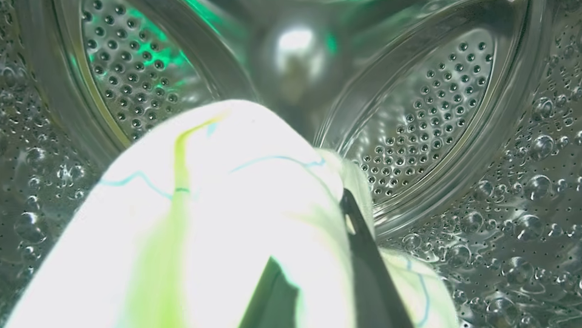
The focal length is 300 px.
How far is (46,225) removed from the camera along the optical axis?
0.897 feet

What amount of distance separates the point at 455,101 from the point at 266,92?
21.8cm

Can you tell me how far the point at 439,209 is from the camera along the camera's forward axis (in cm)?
35.3

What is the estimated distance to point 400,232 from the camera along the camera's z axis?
383 millimetres

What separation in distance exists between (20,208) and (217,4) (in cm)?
24.2

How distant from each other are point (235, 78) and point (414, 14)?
0.634 ft

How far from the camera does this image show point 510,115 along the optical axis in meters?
0.309

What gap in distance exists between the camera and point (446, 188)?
13.91 inches

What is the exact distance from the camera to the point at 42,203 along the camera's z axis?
278 mm

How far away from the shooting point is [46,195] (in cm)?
28.4

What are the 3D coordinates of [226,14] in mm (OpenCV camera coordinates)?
(-62, -144, 281)

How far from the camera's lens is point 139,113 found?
35.4 cm

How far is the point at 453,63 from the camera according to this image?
0.305m

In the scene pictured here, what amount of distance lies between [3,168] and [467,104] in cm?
45.3

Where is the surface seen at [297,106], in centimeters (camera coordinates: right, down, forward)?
(0.8, -6.3, 32.2)

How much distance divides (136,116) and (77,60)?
0.079 m

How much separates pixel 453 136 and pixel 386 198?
11.7cm

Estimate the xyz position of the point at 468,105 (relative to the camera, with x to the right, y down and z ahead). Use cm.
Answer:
(20.9, -6.8, 32.7)
